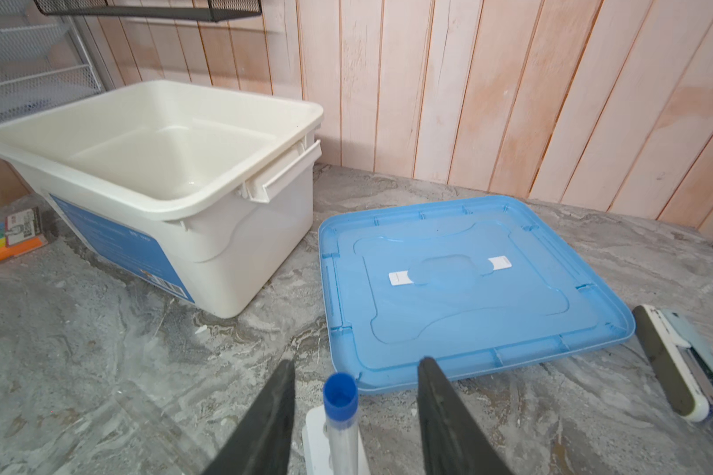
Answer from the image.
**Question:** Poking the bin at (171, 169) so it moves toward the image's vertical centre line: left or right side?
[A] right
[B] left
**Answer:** B

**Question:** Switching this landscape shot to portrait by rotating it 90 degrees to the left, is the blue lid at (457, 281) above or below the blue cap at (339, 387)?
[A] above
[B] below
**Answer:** A

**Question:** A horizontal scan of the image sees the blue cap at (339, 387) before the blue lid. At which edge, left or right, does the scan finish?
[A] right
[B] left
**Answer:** A

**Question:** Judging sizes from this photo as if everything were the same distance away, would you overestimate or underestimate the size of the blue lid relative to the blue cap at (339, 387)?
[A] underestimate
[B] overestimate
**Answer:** A

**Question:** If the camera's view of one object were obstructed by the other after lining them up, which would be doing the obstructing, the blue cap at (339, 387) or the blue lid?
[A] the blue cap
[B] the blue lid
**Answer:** A

